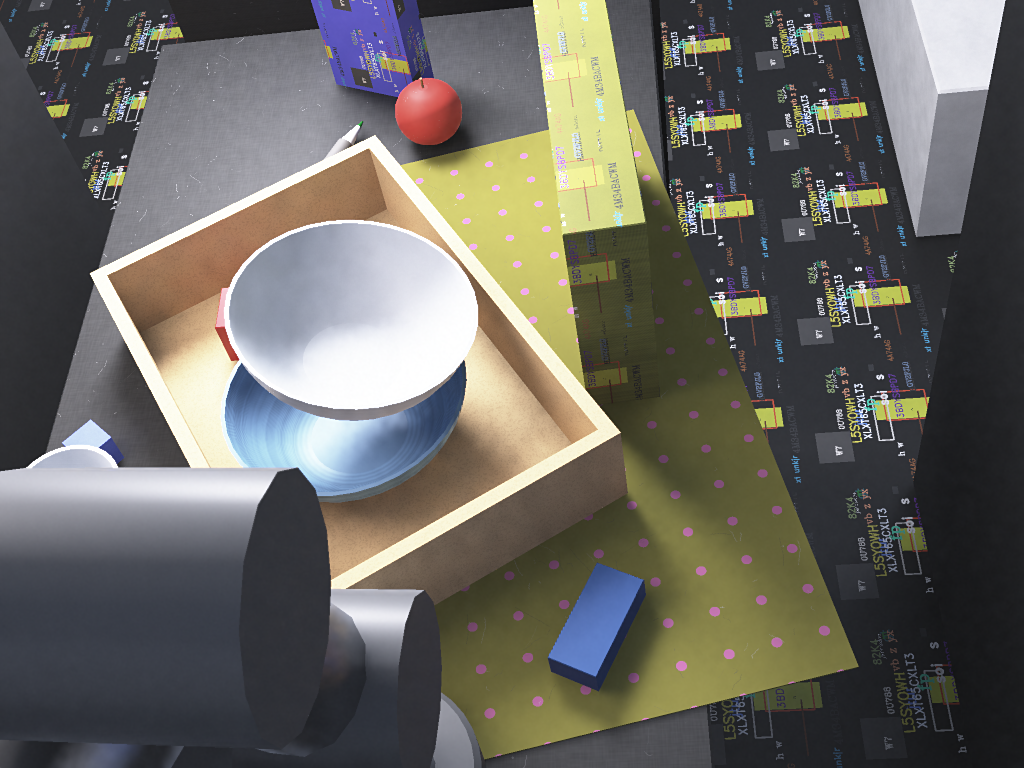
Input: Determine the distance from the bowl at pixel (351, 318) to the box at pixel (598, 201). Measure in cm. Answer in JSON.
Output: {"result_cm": 23.7}
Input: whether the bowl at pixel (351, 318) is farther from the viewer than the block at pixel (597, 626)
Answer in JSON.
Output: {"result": true}
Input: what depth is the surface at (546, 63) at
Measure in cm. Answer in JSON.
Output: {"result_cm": 95.1}
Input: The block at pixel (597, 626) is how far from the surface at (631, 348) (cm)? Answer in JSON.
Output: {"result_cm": 20.6}
